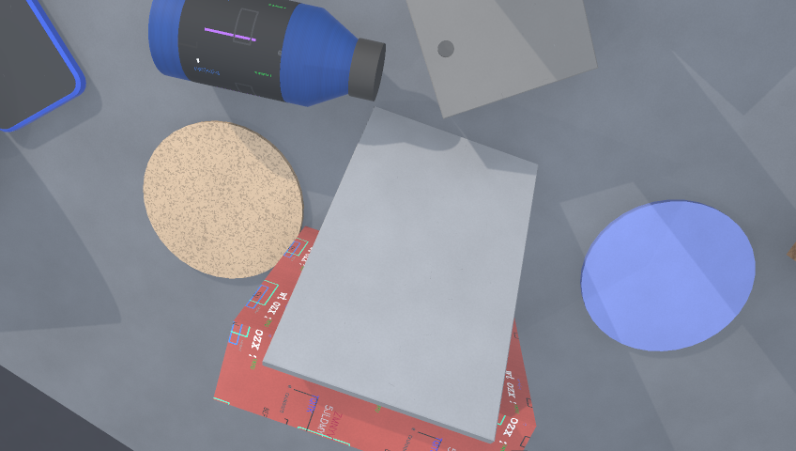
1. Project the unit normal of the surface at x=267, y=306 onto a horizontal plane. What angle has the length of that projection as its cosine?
0 deg.
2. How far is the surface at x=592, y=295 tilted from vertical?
90 deg.
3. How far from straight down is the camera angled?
21 deg.
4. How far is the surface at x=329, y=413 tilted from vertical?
90 deg.
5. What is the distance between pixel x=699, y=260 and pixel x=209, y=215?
30.1 cm.
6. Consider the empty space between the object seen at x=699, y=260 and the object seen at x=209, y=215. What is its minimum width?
17.6 cm.
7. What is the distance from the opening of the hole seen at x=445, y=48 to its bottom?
0.4 cm.
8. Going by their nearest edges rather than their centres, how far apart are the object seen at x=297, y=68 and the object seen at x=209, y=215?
2.9 cm.
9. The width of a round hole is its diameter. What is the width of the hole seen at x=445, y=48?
0.8 cm.
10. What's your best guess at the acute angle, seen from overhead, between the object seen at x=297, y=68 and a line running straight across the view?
11 deg.
